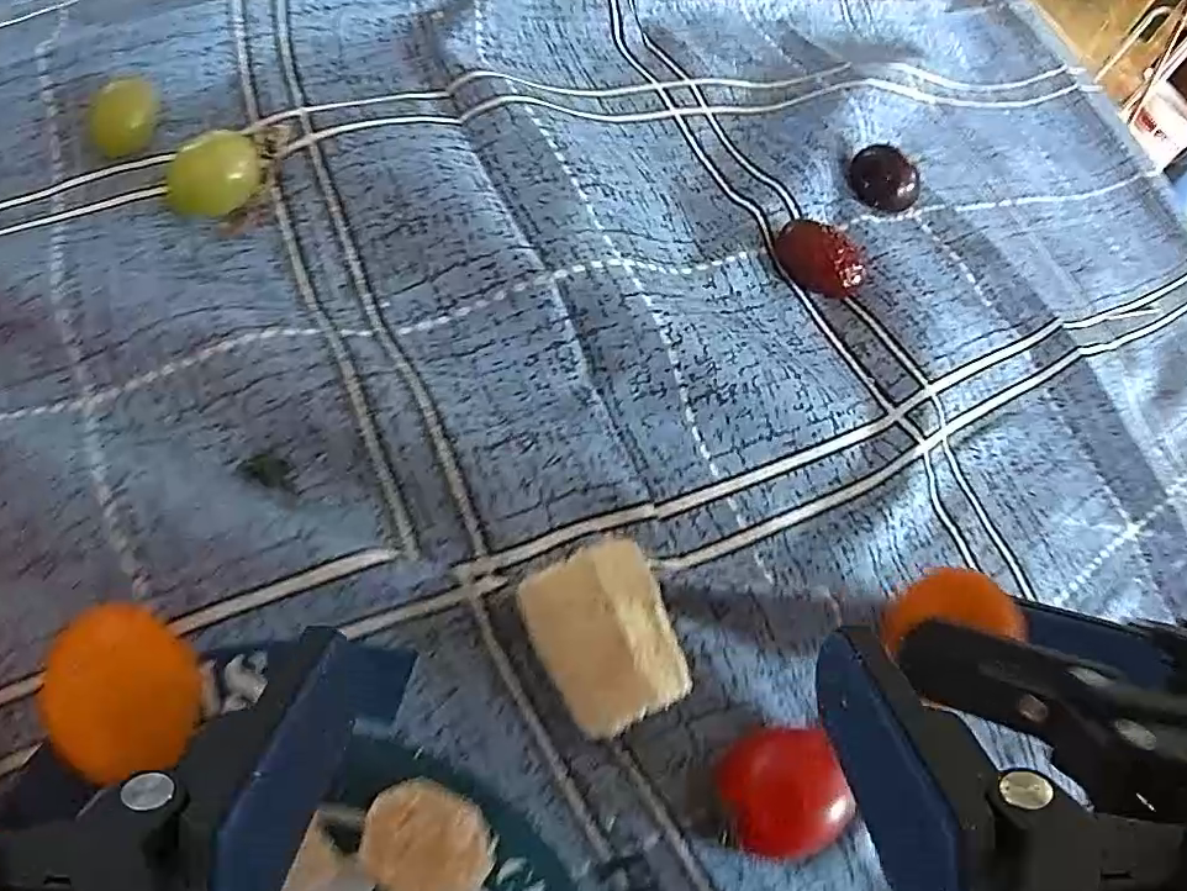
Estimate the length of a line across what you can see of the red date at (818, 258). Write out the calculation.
Actual span ≈ 3.3 cm
Edges: (784, 224), (854, 294)
Span in the image = √((854 − 784)² + (294 − 224)²) = 99 px
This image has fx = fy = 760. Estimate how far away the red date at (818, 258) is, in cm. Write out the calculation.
Distance = focal length × actual span / span in the image = 760 × 3.3 / 99 = 25.3 cm
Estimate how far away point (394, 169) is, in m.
0.209
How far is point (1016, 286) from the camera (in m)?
0.272
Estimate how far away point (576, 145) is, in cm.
22.9
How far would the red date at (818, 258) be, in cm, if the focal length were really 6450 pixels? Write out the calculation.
Distance = focal length × actual span / span in the image = 6450 × 3.3 / 99 = 215.0 cm
